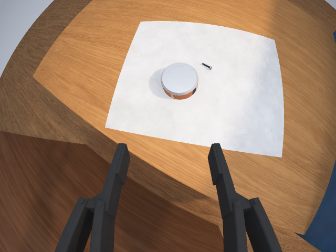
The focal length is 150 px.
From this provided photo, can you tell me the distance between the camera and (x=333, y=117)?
0.883ft

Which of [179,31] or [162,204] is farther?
[162,204]

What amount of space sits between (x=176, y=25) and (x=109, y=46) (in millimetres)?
224

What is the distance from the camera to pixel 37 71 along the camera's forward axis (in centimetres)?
46.2

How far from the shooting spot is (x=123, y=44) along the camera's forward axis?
0.401 meters

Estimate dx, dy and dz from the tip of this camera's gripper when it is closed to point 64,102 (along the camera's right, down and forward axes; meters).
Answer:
(-0.335, -0.101, 0.259)

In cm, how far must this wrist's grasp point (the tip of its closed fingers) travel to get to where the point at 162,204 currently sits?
87.2

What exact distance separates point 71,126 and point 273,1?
5.555 ft

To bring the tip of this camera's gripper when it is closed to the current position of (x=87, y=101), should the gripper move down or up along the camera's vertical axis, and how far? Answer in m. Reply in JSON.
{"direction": "up", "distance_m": 0.094}

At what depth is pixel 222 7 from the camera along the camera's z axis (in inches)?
15.24

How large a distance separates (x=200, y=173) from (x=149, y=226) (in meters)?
0.446

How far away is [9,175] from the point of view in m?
0.273

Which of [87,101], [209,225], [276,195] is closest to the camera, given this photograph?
[276,195]

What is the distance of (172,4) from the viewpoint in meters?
0.415

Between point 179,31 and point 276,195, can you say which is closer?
point 276,195

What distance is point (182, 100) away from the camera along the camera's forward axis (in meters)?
0.342

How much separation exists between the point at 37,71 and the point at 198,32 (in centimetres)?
68.6

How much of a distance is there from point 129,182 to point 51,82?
2.521 ft

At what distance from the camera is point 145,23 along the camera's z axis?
0.408 meters

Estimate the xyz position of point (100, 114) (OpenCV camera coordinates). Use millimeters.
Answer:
(-177, -31, 366)

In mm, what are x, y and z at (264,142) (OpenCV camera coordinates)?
(227, 39, 299)

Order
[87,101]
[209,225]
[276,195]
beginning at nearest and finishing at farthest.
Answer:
[276,195] < [87,101] < [209,225]

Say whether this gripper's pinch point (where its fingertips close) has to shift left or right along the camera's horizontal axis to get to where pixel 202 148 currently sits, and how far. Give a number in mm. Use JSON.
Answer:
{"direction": "right", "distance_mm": 76}

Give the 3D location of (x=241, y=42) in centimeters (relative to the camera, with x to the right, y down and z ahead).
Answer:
(21.6, -24.3, 35.1)

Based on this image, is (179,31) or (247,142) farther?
(179,31)

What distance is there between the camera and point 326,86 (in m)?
0.288

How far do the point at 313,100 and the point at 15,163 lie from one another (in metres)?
1.040
